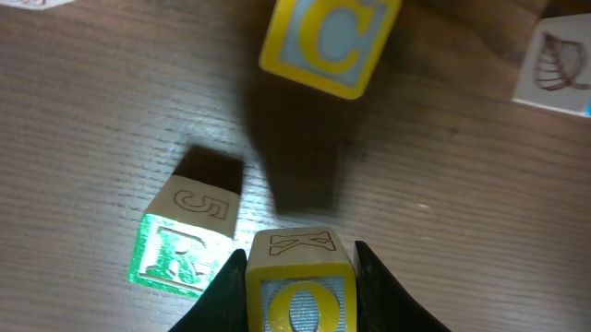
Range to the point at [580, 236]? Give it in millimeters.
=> Close to 145 millimeters.
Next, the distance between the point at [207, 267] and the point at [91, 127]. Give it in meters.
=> My estimate is 0.069 meters.
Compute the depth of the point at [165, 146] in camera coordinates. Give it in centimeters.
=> Estimated at 11.6 centimeters.
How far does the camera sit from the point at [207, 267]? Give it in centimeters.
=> I'd estimate 10.1 centimeters.
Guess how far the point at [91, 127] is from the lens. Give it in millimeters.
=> The point at [91, 127] sits about 112 millimeters away.
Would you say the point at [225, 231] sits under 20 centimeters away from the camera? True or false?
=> true
